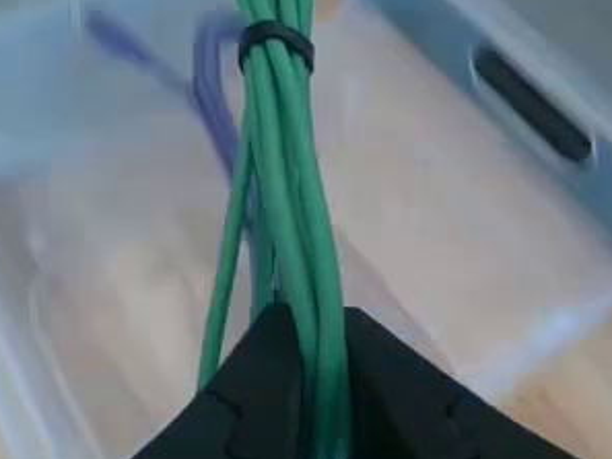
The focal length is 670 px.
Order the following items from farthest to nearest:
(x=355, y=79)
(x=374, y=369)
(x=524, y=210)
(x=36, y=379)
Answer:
(x=355, y=79) → (x=524, y=210) → (x=36, y=379) → (x=374, y=369)

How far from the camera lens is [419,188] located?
0.285m

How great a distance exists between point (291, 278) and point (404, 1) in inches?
7.49

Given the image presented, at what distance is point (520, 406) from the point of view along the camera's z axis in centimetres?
24.4

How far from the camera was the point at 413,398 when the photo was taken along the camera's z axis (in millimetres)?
74

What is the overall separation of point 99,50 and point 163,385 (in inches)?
4.65

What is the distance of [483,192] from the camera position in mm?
286

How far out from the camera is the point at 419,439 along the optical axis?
0.066 metres

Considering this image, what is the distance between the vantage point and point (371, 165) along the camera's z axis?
28.8 centimetres

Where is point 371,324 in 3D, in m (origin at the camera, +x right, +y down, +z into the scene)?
(0.009, 0.014, 0.100)

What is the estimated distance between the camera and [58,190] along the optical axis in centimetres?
26.8

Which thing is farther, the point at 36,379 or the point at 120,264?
the point at 120,264

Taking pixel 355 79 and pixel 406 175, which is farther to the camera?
pixel 355 79

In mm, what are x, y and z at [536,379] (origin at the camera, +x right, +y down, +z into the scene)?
(83, 54, 250)

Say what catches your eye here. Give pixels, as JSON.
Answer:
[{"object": "black band", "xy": [268, 29]}]

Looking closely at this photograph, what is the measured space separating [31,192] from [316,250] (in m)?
0.205

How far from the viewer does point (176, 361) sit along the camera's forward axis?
23.9 centimetres

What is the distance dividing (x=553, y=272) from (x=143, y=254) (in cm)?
16.1
